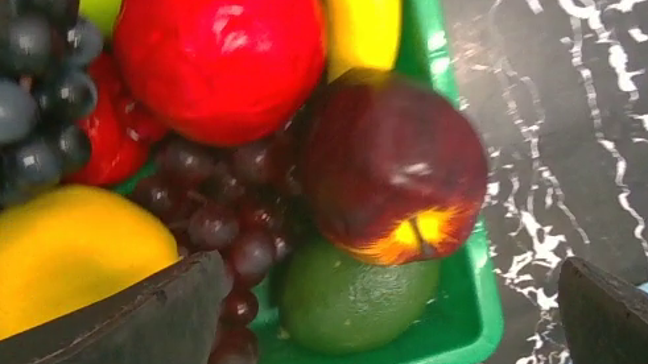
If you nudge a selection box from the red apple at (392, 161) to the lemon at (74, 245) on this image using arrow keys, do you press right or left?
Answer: left
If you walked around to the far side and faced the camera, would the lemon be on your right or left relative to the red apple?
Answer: right
